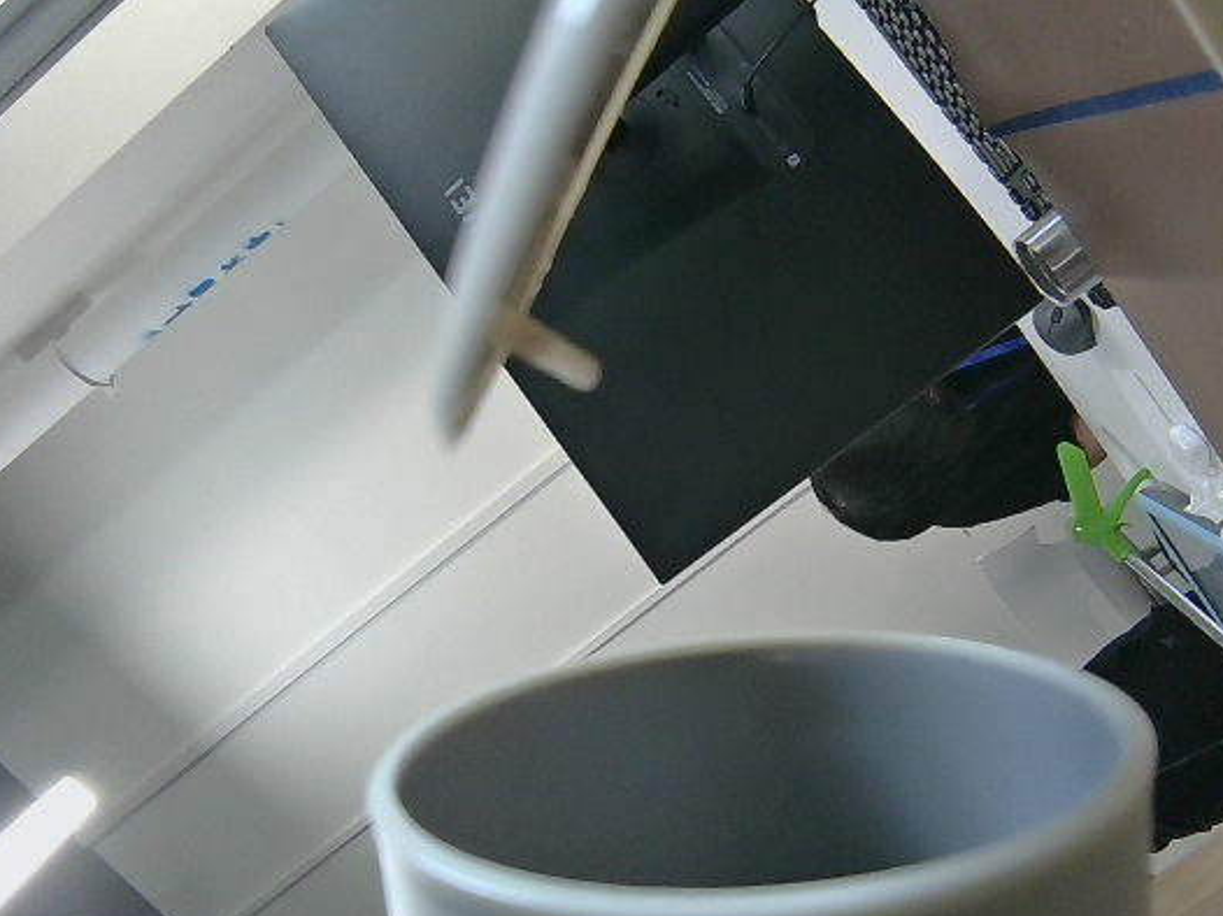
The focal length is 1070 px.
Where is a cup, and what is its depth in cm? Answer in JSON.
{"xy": [798, 856], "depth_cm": 15.2}
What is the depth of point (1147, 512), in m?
1.233
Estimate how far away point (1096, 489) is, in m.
1.429
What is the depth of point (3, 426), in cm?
211.4
